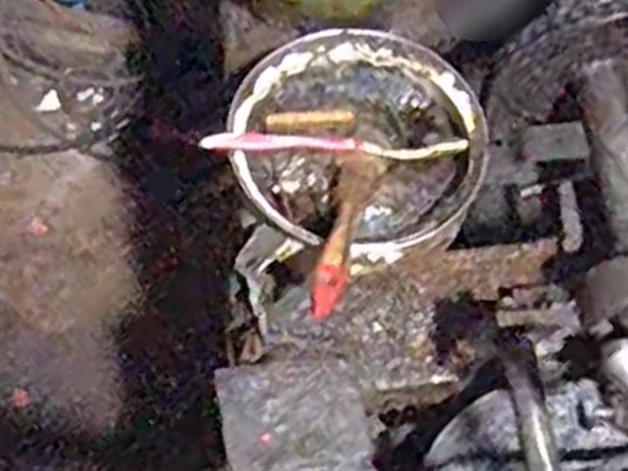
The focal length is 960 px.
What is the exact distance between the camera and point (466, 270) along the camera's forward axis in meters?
0.706

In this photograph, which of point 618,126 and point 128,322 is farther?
point 128,322

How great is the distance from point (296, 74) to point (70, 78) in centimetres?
93.9

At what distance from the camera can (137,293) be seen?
145.2 centimetres

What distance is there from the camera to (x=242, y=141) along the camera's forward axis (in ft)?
2.133

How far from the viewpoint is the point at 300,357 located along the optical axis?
666 millimetres

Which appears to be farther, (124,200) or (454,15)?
(124,200)

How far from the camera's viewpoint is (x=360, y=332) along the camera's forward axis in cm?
68.0

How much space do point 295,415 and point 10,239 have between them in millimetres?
978

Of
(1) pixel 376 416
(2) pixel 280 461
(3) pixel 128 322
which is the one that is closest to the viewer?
(2) pixel 280 461

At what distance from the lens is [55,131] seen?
1.545m

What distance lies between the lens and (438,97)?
699 mm

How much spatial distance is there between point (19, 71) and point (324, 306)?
1.137 meters

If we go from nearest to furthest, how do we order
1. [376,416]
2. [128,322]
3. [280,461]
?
[280,461] → [376,416] → [128,322]

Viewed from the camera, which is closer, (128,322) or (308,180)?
(308,180)

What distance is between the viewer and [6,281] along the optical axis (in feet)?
4.855

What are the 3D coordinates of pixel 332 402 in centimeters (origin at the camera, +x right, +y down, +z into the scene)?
(1.3, 11.2, 64.3)

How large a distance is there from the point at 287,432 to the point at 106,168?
96.2 cm

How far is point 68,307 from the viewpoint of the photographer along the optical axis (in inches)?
57.59

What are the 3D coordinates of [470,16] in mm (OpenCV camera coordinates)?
(128, -179, 779)

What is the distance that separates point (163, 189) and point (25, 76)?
0.309 metres

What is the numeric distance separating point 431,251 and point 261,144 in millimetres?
152

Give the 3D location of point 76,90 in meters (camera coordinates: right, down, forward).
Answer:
(-0.384, -0.234, 1.560)
